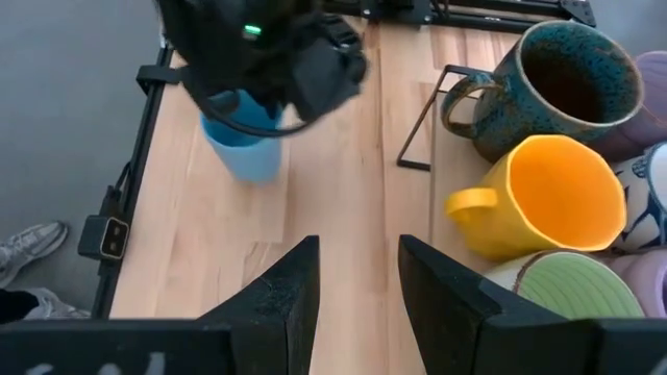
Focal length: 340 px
(1) which is closer to the gripper fingertips, the handle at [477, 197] or the blue mug at [564, 84]?
Solution: the handle
(2) Do the jaws appear to the left of the lavender mug at [640, 133]?
Solution: yes
(3) Relative to the photo, should the handle be pushed down or up so it arrives at the lavender mug at [640, 133]?
Solution: up
